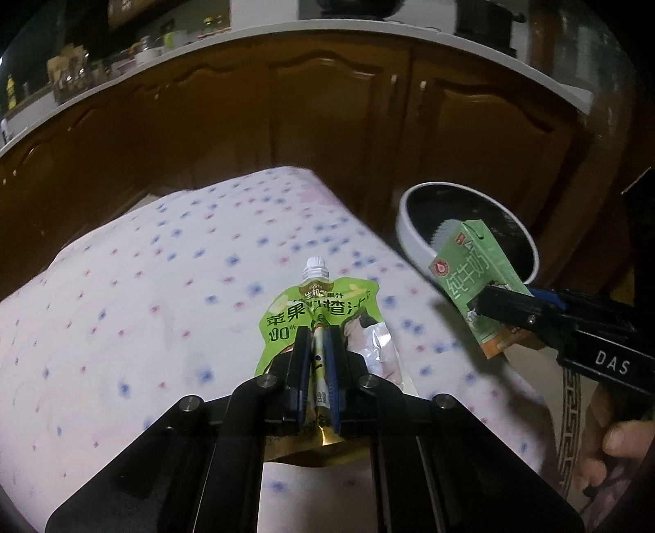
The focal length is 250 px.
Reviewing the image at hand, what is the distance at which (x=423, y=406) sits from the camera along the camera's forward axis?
6.6 cm

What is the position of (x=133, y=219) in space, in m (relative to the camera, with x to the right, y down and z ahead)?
(-0.272, -0.074, 0.301)

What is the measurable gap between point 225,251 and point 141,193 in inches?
55.80

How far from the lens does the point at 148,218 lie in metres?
0.301

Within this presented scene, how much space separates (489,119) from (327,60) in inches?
16.70

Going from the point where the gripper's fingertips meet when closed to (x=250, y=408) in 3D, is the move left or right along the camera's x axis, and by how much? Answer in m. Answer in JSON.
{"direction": "left", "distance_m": 0.018}

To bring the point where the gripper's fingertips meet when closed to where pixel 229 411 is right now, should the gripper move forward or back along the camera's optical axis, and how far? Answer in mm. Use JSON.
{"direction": "back", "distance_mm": 70}

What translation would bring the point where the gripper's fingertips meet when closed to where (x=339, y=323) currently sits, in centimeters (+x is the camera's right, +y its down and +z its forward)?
(1.4, -0.6, 0.3)

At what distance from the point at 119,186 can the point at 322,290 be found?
1.484 meters

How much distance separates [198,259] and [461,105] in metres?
0.629

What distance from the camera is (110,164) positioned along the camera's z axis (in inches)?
36.40

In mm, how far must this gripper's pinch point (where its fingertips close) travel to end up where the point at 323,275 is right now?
53

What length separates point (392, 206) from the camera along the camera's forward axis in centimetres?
72.3

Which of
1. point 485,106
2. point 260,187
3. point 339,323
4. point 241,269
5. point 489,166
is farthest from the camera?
point 489,166

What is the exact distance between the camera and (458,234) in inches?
5.41

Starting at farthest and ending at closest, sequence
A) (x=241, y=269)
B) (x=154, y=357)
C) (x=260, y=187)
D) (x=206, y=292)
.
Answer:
(x=260, y=187), (x=241, y=269), (x=206, y=292), (x=154, y=357)

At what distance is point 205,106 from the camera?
0.704 meters

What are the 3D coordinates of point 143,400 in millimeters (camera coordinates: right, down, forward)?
(-138, 106, 148)

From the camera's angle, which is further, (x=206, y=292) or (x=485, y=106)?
(x=485, y=106)

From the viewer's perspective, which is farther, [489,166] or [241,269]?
[489,166]

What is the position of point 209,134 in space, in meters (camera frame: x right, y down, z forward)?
(-0.394, -0.506, 0.790)

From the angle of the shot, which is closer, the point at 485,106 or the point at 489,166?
the point at 485,106

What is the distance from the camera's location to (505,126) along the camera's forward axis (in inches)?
15.82

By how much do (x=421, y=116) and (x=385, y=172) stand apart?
197 millimetres

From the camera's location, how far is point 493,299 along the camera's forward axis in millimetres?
114

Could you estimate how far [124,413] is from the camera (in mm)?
137

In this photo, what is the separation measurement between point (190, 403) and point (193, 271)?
0.202 meters
